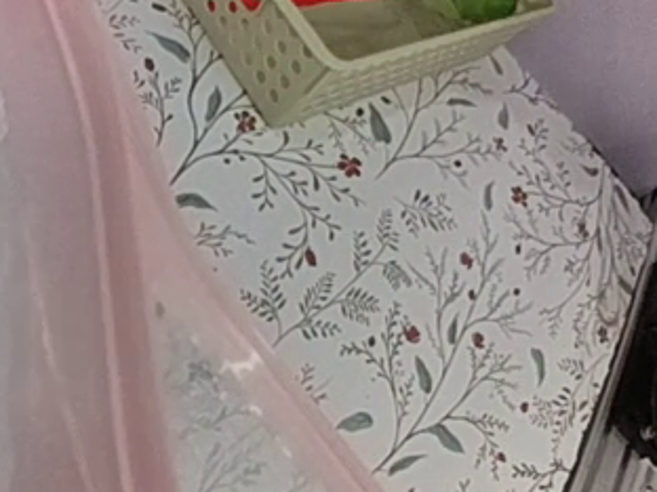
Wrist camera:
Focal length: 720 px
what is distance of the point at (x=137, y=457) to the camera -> Approximately 31.5cm.
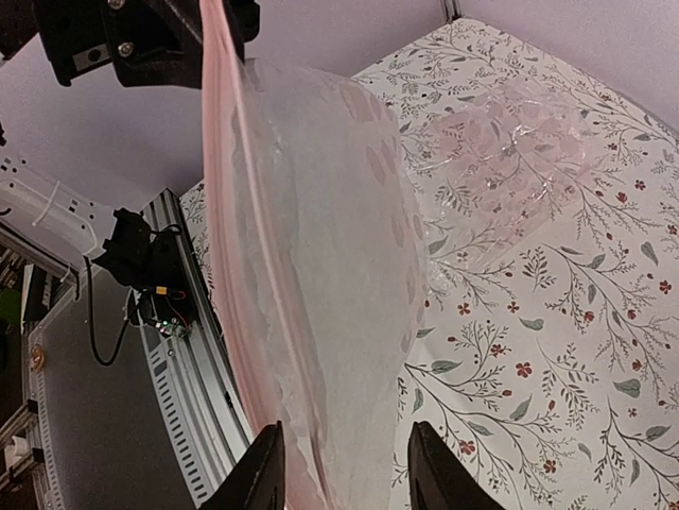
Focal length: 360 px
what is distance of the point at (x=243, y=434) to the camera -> Approximately 38.5cm.
